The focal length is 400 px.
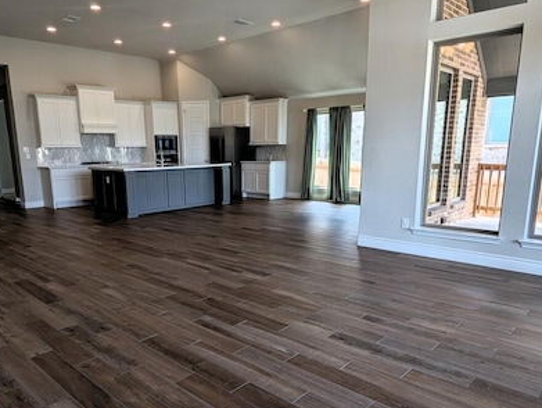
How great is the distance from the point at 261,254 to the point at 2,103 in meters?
7.97

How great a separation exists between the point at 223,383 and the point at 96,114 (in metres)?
7.96

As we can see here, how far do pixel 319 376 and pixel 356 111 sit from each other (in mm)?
8032

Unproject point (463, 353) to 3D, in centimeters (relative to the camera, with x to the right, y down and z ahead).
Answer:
(113, 89, 244)

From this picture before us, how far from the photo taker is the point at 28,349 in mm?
2299

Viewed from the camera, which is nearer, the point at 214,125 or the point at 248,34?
the point at 248,34

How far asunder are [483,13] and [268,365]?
3852 millimetres

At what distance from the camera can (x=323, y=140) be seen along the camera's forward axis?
393 inches

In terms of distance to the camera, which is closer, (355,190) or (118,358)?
(118,358)

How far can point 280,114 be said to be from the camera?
1005cm

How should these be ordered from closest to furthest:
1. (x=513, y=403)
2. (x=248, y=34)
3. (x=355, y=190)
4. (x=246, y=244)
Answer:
(x=513, y=403) → (x=246, y=244) → (x=248, y=34) → (x=355, y=190)

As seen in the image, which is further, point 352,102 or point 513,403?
point 352,102

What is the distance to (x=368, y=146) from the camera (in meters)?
4.92

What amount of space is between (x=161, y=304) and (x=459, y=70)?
4.13m

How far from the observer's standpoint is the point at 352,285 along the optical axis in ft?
11.9

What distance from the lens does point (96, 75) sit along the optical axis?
8.95m

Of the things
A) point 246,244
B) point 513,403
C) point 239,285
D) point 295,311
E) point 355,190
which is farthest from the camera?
point 355,190

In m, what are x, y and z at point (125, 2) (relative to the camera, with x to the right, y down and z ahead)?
(-2.17, -2.95, 6.09)

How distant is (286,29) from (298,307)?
6258 millimetres

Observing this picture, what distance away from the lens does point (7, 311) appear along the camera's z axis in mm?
2840

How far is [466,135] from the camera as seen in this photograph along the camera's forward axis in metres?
5.31

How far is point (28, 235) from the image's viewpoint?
5.51 metres

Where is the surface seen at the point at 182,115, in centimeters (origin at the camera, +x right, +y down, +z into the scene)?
(-220, -211, 995)
